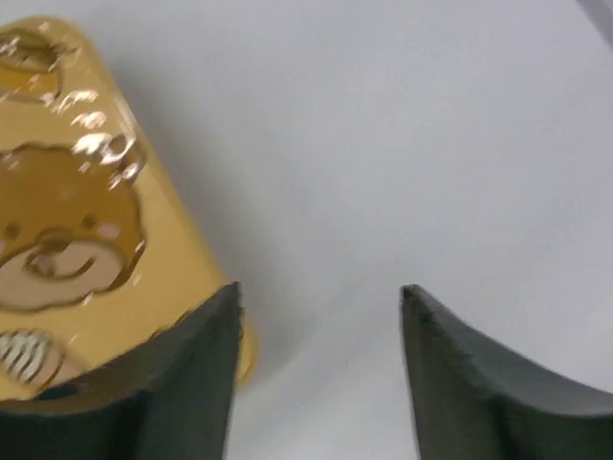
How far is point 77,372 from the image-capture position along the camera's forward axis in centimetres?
21.7

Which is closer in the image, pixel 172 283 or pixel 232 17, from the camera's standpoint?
pixel 172 283

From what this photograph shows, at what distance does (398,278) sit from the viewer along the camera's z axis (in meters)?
0.305

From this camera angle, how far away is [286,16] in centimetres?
29.9

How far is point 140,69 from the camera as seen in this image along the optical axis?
28.2 centimetres

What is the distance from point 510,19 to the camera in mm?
327

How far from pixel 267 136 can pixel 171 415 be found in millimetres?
229

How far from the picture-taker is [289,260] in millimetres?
293

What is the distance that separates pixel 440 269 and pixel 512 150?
9.1 centimetres

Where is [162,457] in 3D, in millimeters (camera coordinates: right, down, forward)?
(-21, 33, 75)

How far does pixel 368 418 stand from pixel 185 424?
0.760 ft

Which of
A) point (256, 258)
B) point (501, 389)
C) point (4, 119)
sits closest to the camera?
point (501, 389)

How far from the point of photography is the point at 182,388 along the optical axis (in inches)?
3.37

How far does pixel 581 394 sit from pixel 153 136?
0.836 ft

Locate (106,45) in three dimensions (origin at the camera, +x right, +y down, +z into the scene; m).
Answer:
(-0.107, -0.099, 0.279)

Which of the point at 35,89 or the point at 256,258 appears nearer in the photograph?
the point at 35,89

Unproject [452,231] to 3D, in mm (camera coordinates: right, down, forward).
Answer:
(90, 1, 313)

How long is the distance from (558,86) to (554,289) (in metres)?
0.134

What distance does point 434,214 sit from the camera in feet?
1.021

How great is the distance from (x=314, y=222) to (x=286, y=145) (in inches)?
1.85

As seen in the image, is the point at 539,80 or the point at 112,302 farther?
the point at 539,80

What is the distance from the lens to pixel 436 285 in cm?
31.0

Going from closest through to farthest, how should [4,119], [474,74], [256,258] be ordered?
[4,119] < [256,258] < [474,74]
